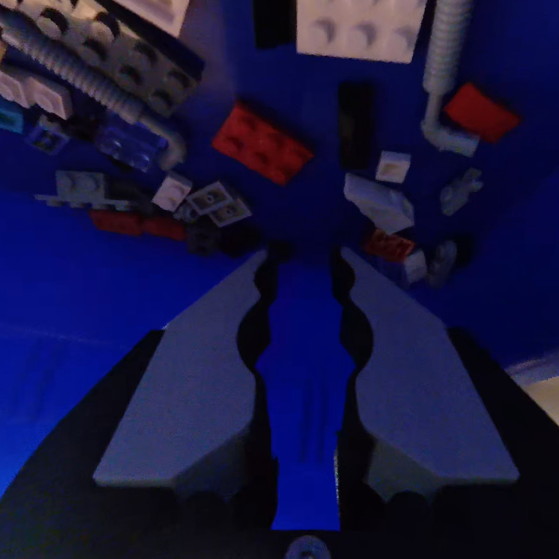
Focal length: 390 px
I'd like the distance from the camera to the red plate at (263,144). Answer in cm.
10.7

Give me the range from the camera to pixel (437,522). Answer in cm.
6.1

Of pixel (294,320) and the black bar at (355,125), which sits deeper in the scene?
pixel (294,320)

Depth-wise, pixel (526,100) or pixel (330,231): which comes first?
pixel (526,100)

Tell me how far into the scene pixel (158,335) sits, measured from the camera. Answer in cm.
9.5

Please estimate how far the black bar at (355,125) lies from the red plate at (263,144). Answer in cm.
2.5

